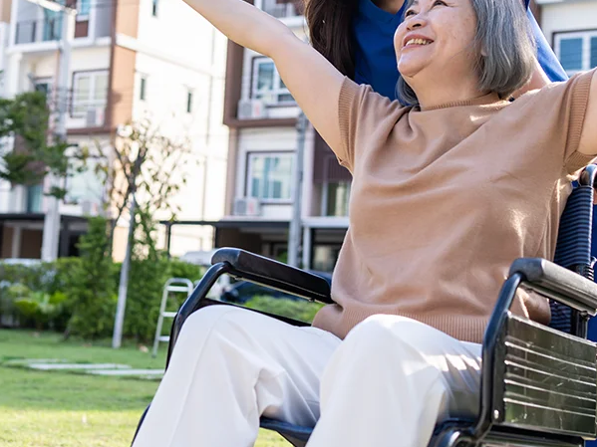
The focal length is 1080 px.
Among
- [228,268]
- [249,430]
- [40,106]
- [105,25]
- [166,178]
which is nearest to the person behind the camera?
[249,430]

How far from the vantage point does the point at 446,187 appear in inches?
77.4

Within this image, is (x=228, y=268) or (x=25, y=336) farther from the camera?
(x=25, y=336)

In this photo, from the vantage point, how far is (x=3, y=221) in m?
32.1

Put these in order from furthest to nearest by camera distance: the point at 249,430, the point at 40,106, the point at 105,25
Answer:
the point at 105,25, the point at 40,106, the point at 249,430

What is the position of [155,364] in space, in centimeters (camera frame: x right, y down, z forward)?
(-143, 142, 1088)

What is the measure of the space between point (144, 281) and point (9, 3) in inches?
771

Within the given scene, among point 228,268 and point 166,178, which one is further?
point 166,178

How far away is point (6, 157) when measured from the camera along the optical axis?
59.4 ft

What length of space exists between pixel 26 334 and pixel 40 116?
148 inches

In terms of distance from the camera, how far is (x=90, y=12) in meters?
31.0

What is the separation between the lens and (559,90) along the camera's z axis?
79.8 inches

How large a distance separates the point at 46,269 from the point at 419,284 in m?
19.3

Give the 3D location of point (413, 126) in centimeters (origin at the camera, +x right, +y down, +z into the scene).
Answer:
(22, -19, 213)

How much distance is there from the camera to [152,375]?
8.98 metres

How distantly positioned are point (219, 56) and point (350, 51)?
34021 mm

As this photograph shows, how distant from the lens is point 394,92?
8.91 feet

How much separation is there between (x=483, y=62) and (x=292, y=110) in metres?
25.6

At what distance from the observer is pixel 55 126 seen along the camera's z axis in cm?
2177

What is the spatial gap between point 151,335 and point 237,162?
13.3 metres

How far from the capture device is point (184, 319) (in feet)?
6.43

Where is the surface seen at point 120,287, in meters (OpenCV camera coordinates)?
(-2.45, 0.88, 14.84)

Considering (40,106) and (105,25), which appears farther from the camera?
(105,25)
